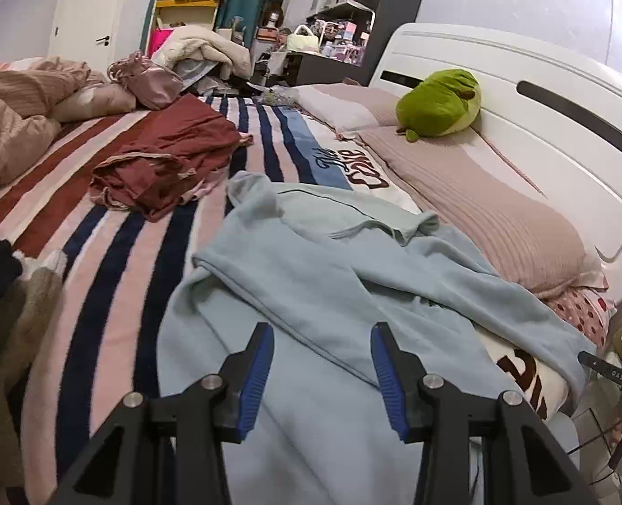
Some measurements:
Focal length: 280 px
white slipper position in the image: Not in this picture.
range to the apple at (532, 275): Apple not visible.
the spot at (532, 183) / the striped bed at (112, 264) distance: 92.9 cm.
